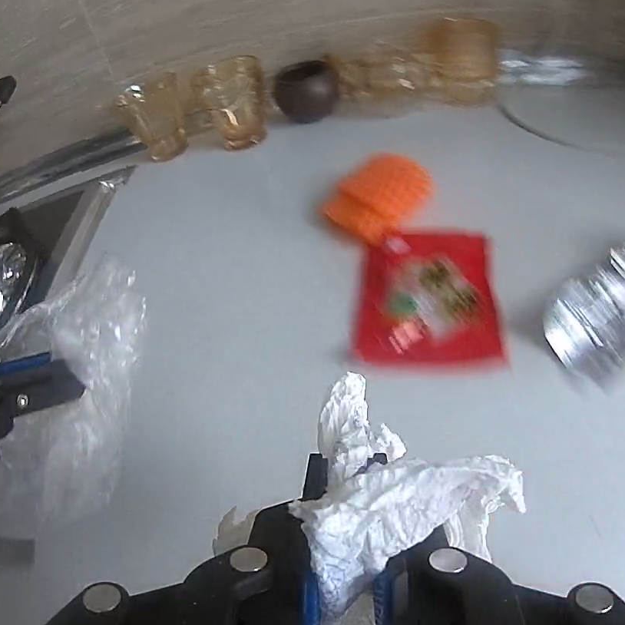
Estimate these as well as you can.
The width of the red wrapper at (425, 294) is 3.4 inches.
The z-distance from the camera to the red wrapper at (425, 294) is 11.9 inches.
